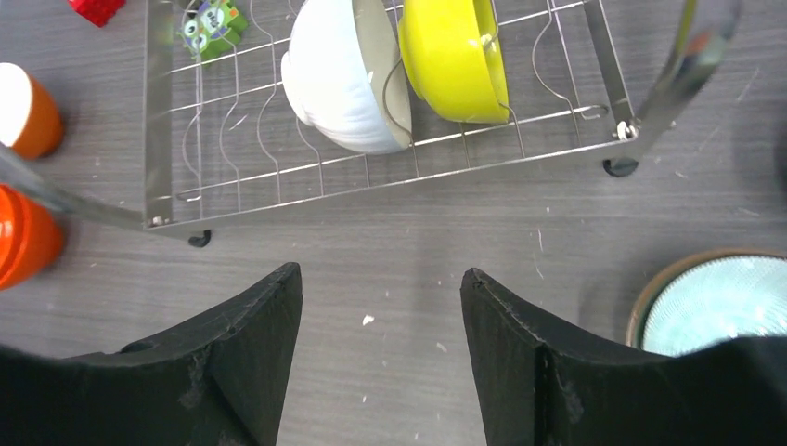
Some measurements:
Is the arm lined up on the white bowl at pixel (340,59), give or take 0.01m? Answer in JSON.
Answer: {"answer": false}
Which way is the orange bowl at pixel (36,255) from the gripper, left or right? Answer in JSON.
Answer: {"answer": "left"}
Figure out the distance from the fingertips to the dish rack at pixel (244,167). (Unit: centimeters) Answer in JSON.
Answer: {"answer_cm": 29.4}
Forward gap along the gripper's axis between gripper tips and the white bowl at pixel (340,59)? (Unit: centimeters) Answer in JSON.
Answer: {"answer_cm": 13.0}
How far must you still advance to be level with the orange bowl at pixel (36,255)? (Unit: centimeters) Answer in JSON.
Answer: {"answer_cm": 15.4}
